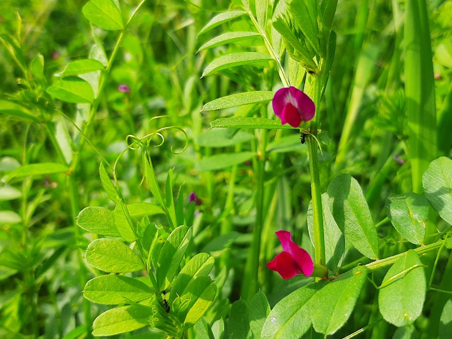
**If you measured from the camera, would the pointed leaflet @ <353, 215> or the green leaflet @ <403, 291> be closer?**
The green leaflet

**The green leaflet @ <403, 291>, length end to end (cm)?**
2 centimetres

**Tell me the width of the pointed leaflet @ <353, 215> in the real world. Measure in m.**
0.01 metres

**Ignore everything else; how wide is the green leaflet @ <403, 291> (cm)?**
1 centimetre

